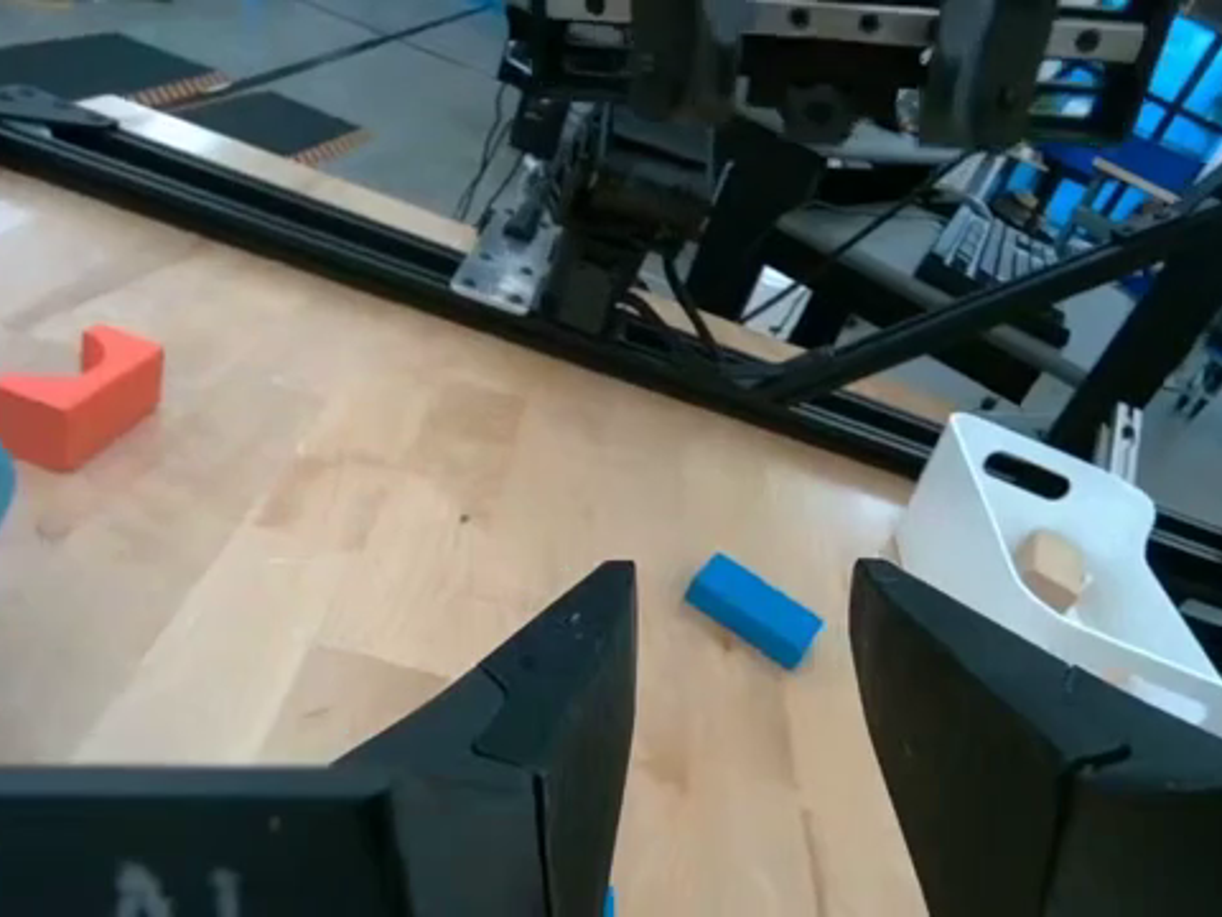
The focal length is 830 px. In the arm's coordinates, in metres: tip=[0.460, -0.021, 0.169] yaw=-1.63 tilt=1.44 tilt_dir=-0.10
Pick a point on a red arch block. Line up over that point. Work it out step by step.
Red arch block: pixel (57, 416)
Spot straight below the gripper: below the picture
Error right in the picture ≈ -0.196 m
Error up in the picture ≈ 0.182 m
Picture right, in the arm's axes = (cos(yaw), sin(yaw)) = (cos(-1.63), sin(-1.63)) = (-0.059, -0.998)
Picture up, in the arm's axes = (-sin(yaw), cos(yaw)) = (0.998, -0.059)
Move = error right * picture right + error up * picture up = -0.196 * (-0.059, -0.998) + 0.182 * (0.998, -0.059) = (0.193, 0.185) m
New position = tip + move = (0.460, -0.021) + (0.193, 0.185) = (0.653, 0.164) m
Length of the move = sqrt(0.193^2 + 0.185^2) = 0.267 m
Lined up already (within 0.02 m)? 0.267 >= 0.02, so no
